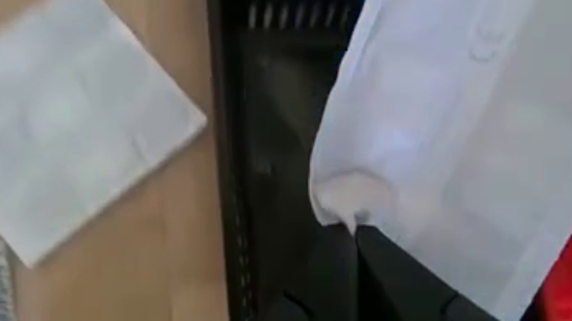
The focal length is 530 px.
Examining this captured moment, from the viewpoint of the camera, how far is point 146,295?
21.2 cm

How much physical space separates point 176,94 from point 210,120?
1.8cm

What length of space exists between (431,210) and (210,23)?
4.24 inches

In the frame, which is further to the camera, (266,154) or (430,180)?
(266,154)

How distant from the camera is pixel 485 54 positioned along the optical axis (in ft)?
0.355

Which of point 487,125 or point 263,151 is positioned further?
point 263,151

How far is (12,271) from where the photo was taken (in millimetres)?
205

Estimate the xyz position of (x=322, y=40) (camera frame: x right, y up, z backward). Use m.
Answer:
(0.017, 0.055, -0.242)

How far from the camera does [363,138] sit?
0.380 feet

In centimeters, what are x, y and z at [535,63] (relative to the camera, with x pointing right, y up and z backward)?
(5.0, 2.0, -10.5)

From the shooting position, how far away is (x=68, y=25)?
0.741 feet

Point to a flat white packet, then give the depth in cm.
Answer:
[523,81], 10.6 cm

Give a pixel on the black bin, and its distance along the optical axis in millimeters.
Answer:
[274, 113], 233 millimeters

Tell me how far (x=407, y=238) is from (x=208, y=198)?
0.409 ft

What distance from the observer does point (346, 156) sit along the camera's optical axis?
117 millimetres

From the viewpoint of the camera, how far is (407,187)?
11.3cm

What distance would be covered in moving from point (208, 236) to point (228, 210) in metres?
0.048

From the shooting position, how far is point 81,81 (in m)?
0.223

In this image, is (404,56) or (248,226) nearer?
(404,56)
